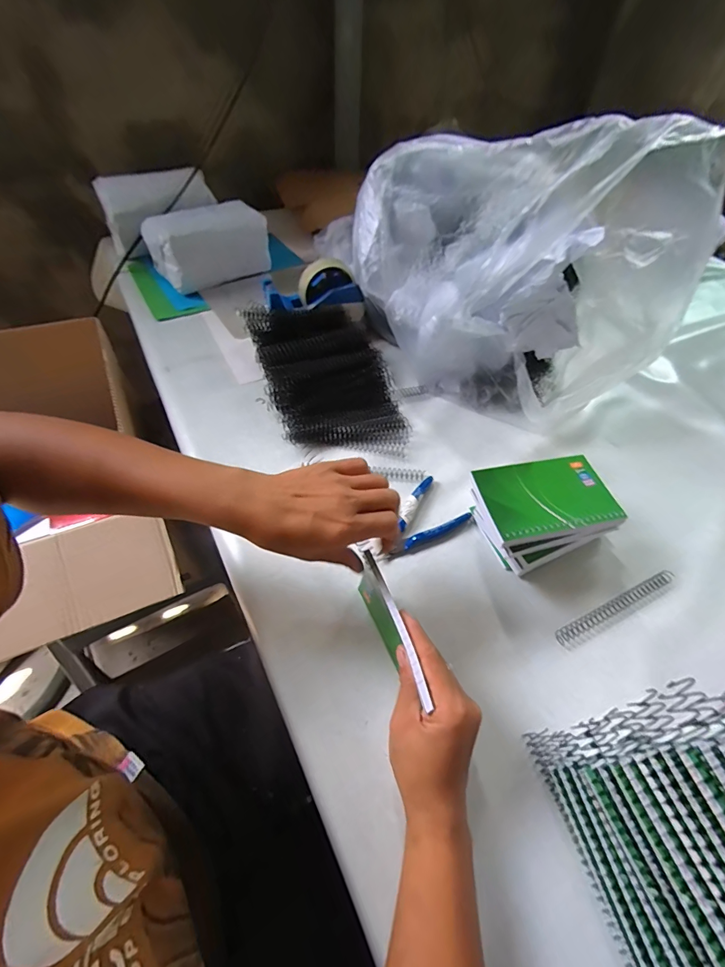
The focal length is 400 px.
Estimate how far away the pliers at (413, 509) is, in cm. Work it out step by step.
Edges: (388, 557), (471, 513)
True size across the view ≈ 10.7 cm
Size in the image = √((471 - 388)² + (557 - 513)²) = 94 px
Distance = focal length · true size / size in the image = 400 · 10.7 / 94 = 45.5 cm
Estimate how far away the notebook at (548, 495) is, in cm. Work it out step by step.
Edges: (480, 514), (610, 491)
True size across the view ≈ 12.8 cm
Size in the image = √((610 - 480)² + (514 - 491)²) = 132 px
Distance = focal length · true size / size in the image = 400 · 12.8 / 132 = 38.8 cm
